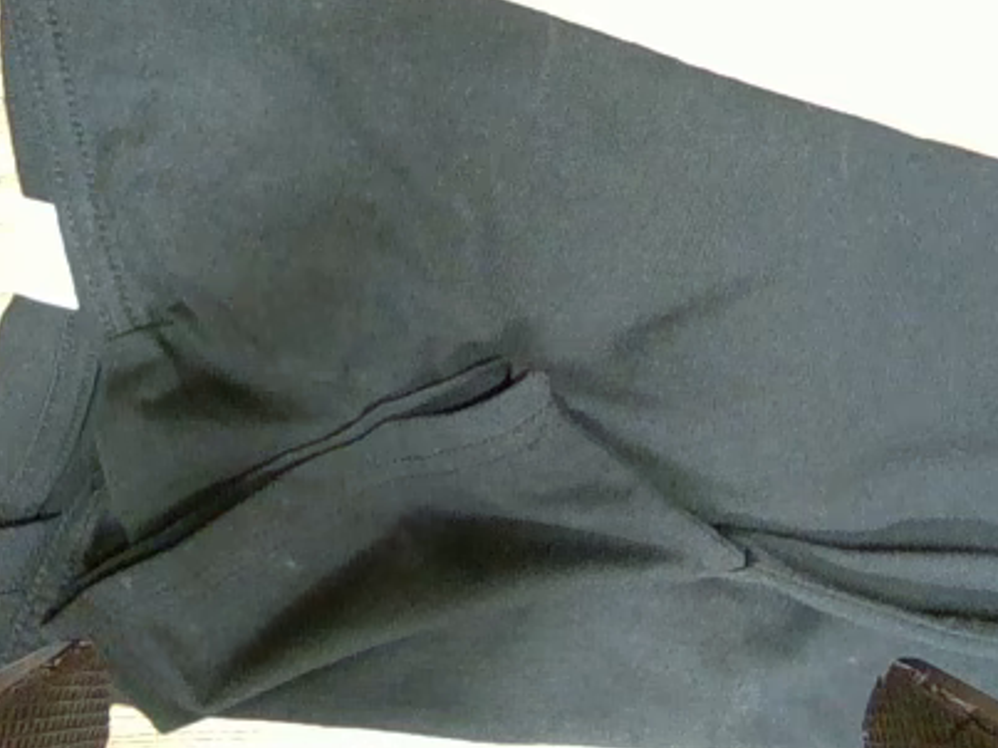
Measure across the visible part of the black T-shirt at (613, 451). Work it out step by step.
Physical size ≈ 21.8 cm
Opposite edges: (600, 745), (633, 47)
Apparent size = √((633 - 600)² + (745 - 47)²) = 699 px
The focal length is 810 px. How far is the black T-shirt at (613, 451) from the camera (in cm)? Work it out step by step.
Depth = focal length × physical size / apparent size = 810 × 21.8 / 699 = 25.3 cm
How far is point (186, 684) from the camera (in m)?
0.256
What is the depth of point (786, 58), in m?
0.233
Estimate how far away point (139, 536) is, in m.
0.248
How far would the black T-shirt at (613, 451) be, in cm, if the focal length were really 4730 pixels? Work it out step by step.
Depth = focal length × physical size / apparent size = 4730 × 21.8 / 699 = 147.5 cm
